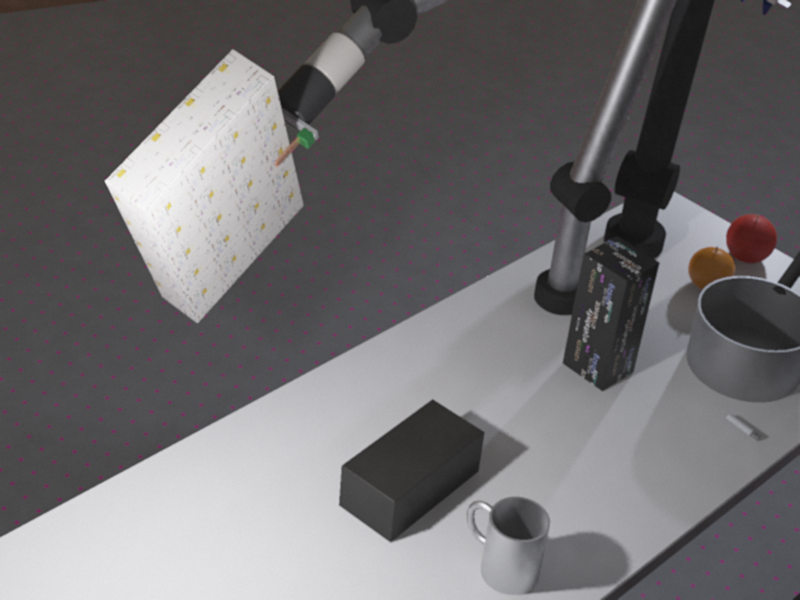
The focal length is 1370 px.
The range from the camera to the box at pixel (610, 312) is 6.1 feet.
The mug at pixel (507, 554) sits 5.2 feet from the camera.
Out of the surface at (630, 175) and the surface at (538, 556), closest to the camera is the surface at (538, 556).
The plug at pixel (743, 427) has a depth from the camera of 6.1 feet.
